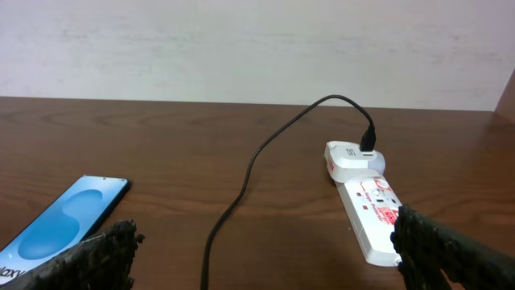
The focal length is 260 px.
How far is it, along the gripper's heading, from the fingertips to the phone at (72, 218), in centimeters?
16.3 centimeters
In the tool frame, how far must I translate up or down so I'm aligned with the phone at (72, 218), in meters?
0.132 meters down
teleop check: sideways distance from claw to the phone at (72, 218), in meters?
0.212 meters to the left
